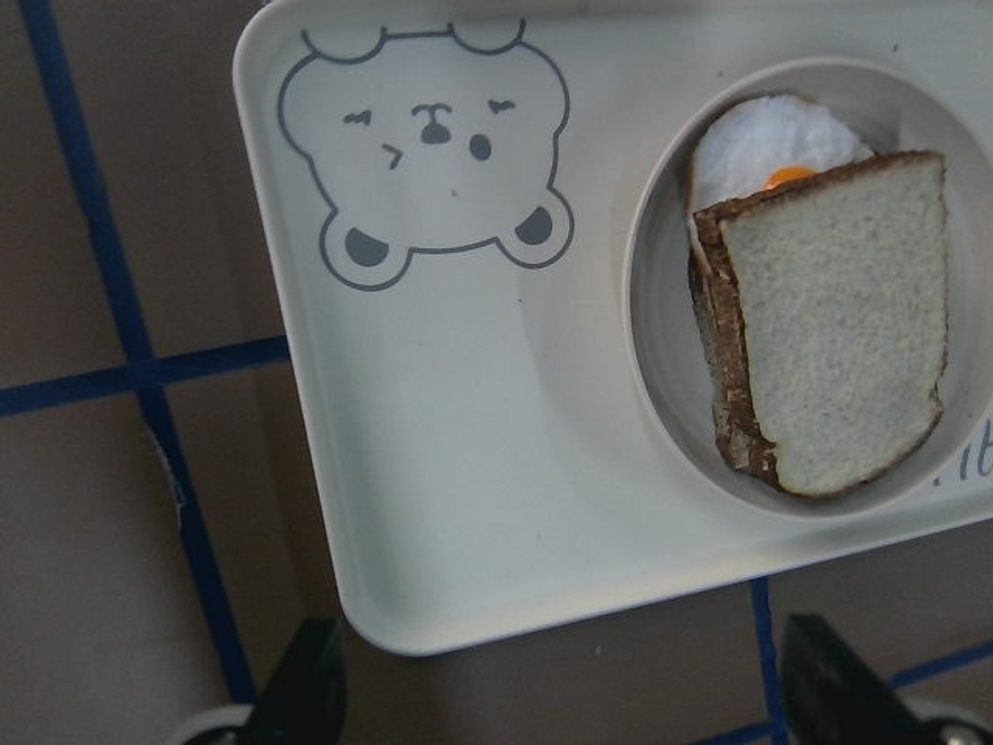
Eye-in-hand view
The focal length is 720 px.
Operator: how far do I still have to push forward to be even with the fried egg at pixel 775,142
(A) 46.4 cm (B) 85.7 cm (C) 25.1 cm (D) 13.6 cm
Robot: (D) 13.6 cm
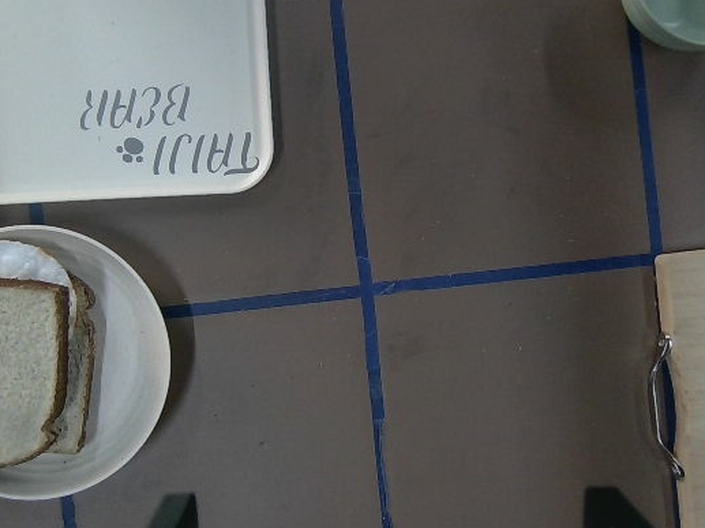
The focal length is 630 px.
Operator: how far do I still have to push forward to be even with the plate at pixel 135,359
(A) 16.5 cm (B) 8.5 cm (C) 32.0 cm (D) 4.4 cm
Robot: (C) 32.0 cm
